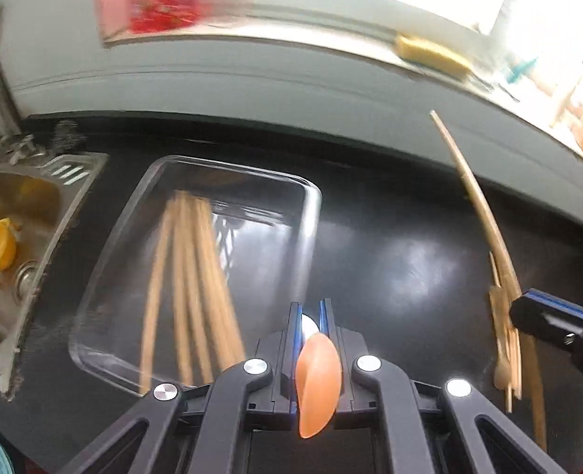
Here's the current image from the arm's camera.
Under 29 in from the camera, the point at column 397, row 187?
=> yes
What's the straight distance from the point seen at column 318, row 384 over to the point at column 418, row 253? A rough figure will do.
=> My estimate is 13 in.
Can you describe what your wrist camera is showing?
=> Your gripper is over a dark counter beside a sink, with a clear tray of long wooden utensils or sticks on the left, more wooden utensils on the right, and a pale ledge behind.
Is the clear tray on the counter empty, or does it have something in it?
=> It has wooden sticks in it
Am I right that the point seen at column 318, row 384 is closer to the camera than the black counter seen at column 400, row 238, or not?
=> yes
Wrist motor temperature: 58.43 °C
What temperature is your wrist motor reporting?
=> Your wrist motor is reporting 58.43 °C.
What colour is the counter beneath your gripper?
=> The counter is black.
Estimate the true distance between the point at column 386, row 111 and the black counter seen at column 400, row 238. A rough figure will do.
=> Around 7 in.
